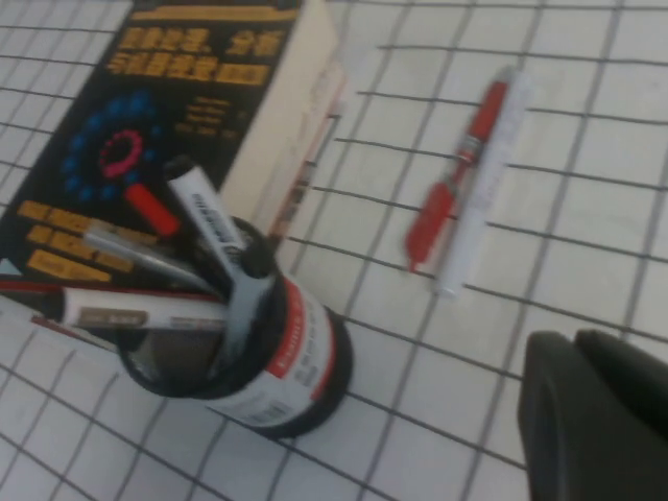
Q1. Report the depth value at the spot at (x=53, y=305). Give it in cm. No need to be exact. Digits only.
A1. 28

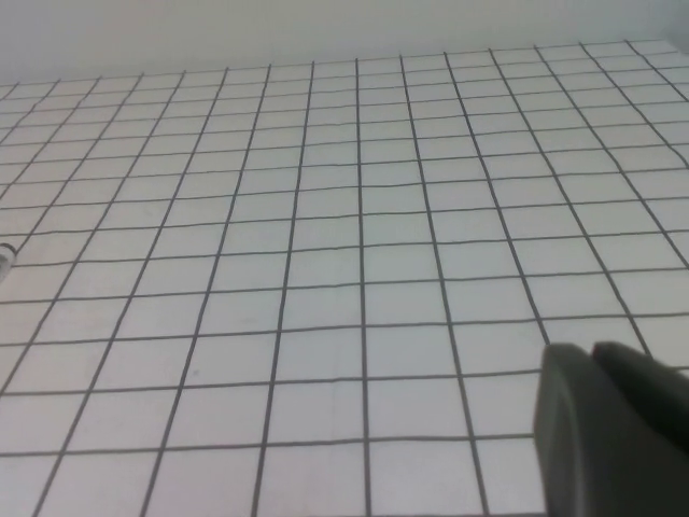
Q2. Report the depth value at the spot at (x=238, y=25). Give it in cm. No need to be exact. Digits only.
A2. 72

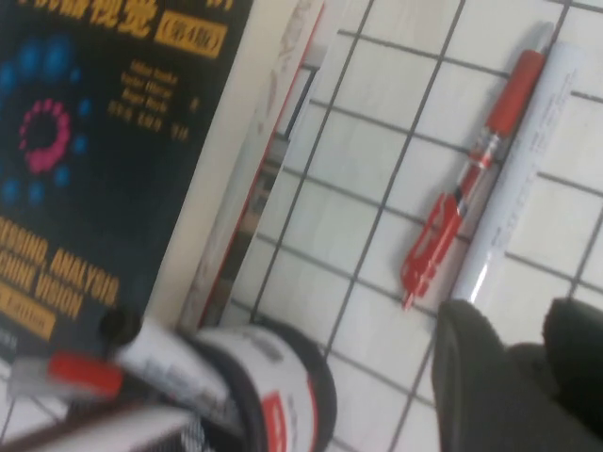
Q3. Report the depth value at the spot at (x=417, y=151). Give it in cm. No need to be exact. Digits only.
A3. 29

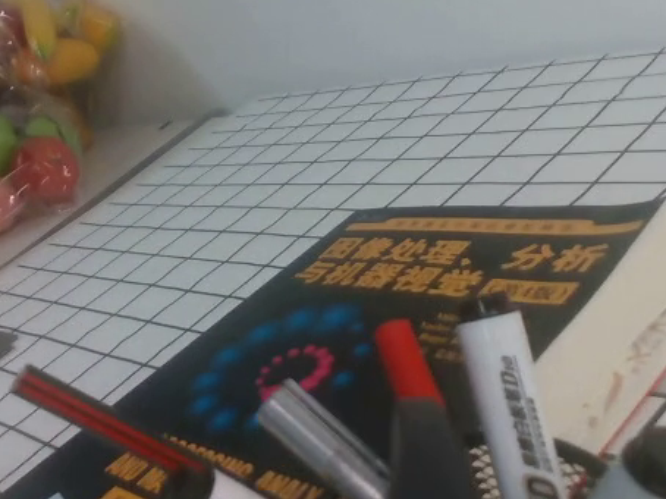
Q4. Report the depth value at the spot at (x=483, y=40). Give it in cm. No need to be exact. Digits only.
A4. 83

